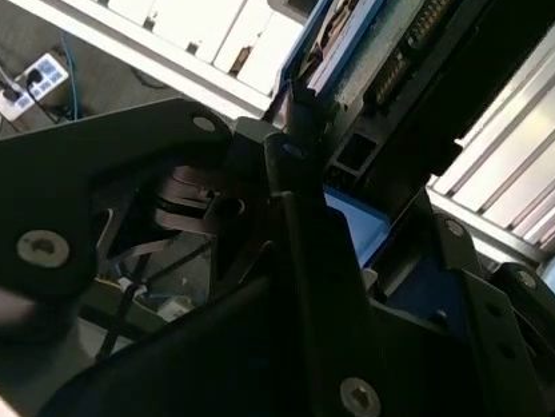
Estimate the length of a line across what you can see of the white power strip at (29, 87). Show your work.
True size ≈ 8.0 cm
Edge pixels: (20, 75), (40, 101)
Size in the image = sqrt((40 - 20)^2 + (101 - 75)^2) = 33 px
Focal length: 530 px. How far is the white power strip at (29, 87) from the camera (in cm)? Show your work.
Distance = focal length * true size / size in the image = 530 * 8.0 / 33 = 128.5 cm
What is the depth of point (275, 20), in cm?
44.1
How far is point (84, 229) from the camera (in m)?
0.07
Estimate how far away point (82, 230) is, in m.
0.07
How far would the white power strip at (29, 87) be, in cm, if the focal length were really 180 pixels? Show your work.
Distance = focal length * true size / size in the image = 180 * 8.0 / 33 = 43.6 cm
